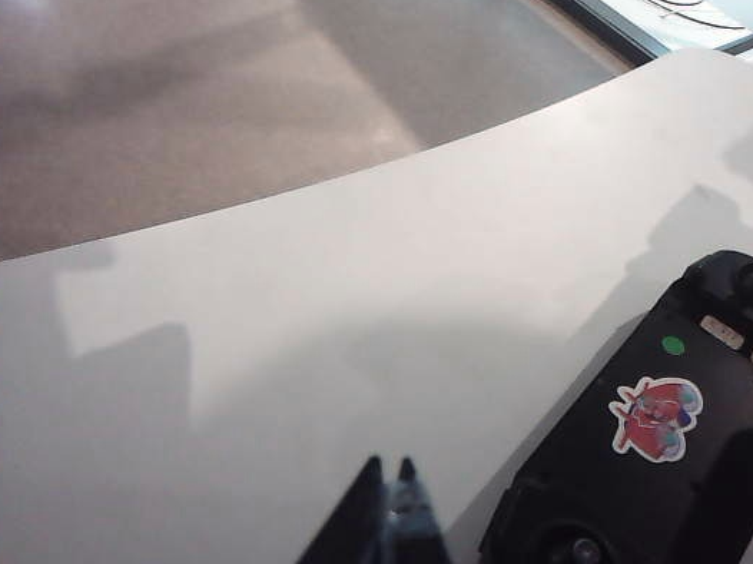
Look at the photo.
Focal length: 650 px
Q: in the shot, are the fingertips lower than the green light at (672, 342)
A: Yes.
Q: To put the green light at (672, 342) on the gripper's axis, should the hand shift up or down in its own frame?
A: Down.
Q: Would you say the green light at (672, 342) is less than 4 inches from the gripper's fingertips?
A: No.
